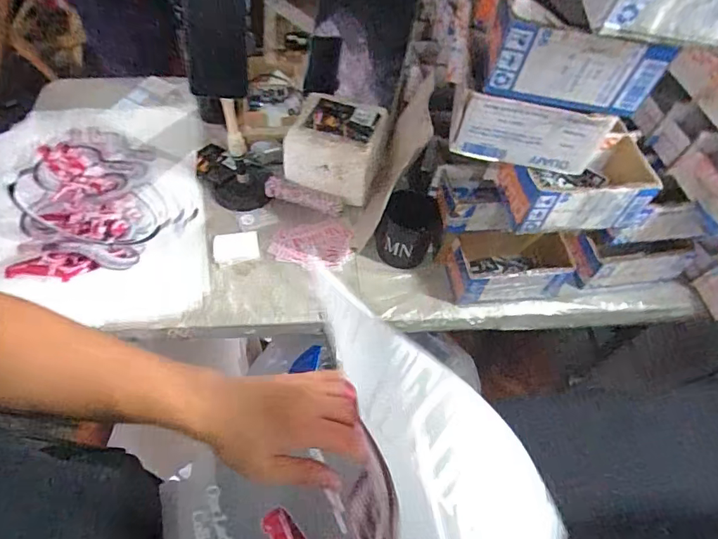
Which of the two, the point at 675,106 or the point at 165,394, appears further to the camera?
the point at 675,106

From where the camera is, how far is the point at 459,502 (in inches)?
10.68

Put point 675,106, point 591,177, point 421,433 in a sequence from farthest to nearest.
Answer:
point 675,106
point 591,177
point 421,433

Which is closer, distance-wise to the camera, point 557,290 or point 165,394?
point 165,394

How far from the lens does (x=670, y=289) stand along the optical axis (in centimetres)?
77.6

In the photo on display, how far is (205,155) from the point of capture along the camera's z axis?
871mm

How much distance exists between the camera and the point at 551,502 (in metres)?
0.319

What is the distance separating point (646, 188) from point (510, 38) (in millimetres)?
260

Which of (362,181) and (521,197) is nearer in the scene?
(521,197)

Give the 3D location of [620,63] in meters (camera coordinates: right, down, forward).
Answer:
(0.234, -0.185, 0.443)

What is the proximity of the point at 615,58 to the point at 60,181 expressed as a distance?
0.850 metres

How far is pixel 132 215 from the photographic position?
31.06 inches

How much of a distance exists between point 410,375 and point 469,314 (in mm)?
464

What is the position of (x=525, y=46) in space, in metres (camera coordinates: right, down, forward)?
(0.150, -0.202, 0.440)

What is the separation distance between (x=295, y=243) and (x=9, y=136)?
0.625 m

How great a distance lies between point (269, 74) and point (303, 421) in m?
0.739

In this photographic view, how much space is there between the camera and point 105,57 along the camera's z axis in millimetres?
1610

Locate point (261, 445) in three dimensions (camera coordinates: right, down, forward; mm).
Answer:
(-76, 137, 364)

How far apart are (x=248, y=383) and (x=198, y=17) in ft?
2.043

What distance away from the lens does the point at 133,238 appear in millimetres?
755

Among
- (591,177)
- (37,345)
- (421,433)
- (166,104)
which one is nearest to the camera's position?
(421,433)

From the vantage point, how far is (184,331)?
2.229 ft

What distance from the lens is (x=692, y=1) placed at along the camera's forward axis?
0.383 m
